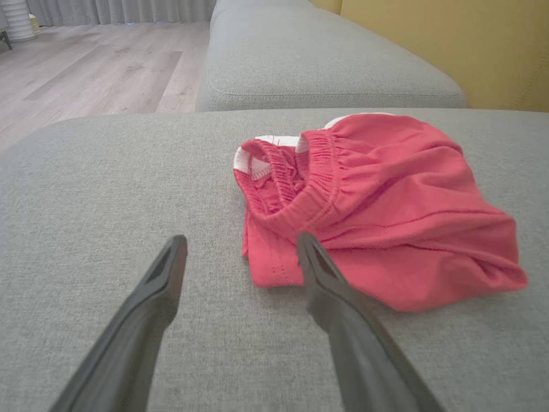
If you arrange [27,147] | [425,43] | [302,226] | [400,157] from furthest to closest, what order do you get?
[425,43] > [27,147] > [400,157] > [302,226]

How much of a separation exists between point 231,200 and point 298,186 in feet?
0.180

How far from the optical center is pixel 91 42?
7.253 ft

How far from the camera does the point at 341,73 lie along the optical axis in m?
0.572

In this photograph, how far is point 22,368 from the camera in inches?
4.71

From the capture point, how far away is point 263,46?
666 millimetres

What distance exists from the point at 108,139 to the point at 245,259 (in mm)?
232

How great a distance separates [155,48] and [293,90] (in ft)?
6.795

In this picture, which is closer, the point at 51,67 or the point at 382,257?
the point at 382,257

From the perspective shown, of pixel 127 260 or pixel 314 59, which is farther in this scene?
pixel 314 59

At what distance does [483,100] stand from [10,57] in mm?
2858

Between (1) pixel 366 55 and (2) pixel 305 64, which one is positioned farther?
(1) pixel 366 55

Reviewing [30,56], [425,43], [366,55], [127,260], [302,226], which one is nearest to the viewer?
[302,226]

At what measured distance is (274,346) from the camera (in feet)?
0.463

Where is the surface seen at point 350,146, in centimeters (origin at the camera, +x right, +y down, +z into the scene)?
(5.1, -4.0, 19.9)

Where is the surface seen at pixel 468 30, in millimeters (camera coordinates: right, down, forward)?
(422, -384, 651)

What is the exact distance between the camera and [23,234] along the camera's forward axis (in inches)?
7.15

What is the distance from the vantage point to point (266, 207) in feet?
0.599

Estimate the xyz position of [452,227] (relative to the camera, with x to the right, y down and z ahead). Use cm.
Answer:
(9.0, 1.1, 15.1)

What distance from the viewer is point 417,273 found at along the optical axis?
15.2 cm

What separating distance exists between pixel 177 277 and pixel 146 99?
1480 millimetres

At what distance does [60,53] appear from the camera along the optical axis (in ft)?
6.328

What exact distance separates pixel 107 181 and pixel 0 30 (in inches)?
115.99
